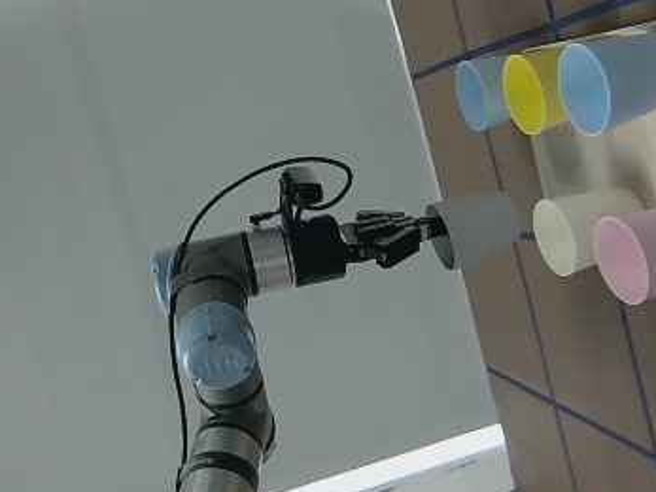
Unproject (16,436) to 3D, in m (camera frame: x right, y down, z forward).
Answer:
(-0.910, 0.556, 2.499)

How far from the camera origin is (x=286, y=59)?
258.2 cm

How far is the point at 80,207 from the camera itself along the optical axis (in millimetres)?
2488

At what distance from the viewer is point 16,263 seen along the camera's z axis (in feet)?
8.078

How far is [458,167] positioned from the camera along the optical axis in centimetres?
129.9

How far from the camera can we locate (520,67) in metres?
0.834

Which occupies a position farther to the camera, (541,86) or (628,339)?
(628,339)

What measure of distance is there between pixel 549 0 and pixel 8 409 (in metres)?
2.077

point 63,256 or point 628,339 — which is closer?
point 628,339

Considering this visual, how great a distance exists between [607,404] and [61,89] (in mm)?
1874

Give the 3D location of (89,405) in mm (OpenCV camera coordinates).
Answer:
(-699, 471, 2535)

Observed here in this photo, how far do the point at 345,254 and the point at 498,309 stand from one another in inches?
16.47

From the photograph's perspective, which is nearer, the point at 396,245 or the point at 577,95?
the point at 577,95

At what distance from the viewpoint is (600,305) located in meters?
0.999

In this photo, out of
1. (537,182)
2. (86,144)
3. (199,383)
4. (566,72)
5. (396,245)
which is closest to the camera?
(566,72)

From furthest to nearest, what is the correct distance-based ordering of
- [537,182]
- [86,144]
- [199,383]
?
[86,144]
[537,182]
[199,383]

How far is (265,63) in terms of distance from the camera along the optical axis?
2569 mm

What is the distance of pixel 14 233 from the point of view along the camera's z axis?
245.5cm

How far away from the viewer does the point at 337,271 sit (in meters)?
0.962

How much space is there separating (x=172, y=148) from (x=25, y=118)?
428 millimetres

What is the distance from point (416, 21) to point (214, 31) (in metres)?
1.355

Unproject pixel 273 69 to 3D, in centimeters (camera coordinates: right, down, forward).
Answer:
(-16.2, -51.9, 257.6)

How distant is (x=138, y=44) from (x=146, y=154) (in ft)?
1.032
